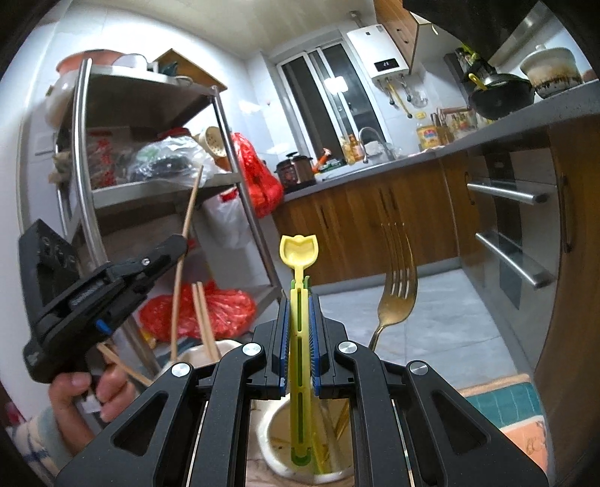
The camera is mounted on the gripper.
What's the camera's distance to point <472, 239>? It's 36.6 in away.
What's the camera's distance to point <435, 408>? It's 1.8 in away.
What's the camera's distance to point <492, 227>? It's 25.6 in away.
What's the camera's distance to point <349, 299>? It's 59.9 in away.
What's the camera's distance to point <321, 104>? It's 75.6 in away.
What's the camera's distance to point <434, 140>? It's 52.7 in away.
